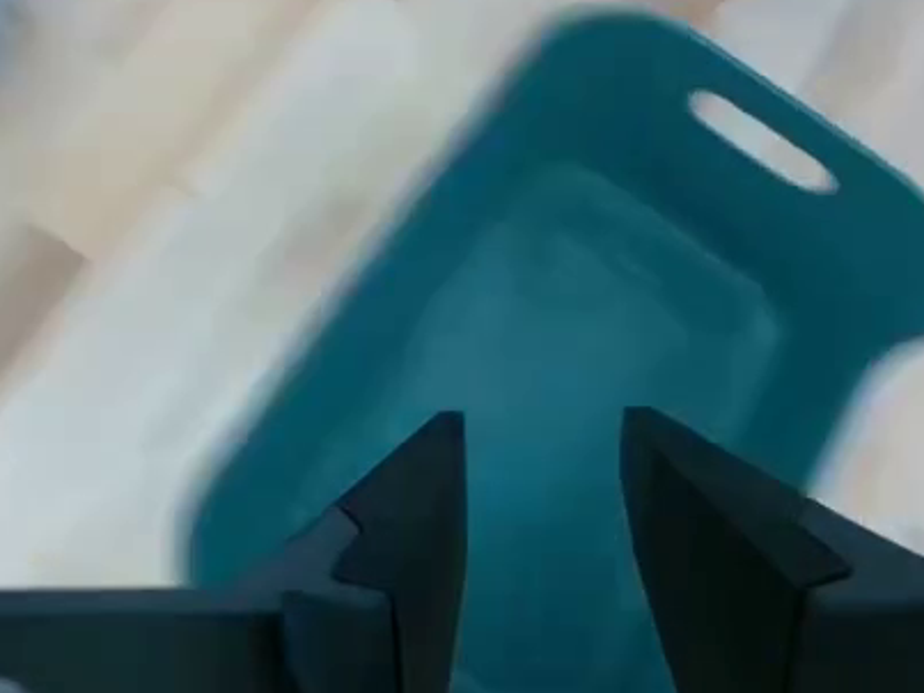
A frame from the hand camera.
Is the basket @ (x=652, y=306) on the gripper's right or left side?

right

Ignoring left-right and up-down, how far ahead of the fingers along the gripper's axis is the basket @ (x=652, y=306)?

0.169 m

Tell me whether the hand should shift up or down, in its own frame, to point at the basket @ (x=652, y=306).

down

